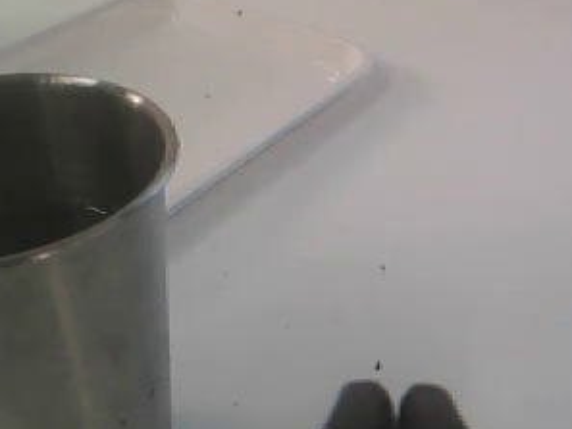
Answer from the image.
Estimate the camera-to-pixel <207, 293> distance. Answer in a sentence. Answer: It's 39.7cm away.
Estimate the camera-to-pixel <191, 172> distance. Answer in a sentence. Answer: It's 47.2cm away.
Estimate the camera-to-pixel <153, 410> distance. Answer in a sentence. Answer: It's 28.5cm away.
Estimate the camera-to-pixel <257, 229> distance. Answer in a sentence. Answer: It's 43.3cm away.
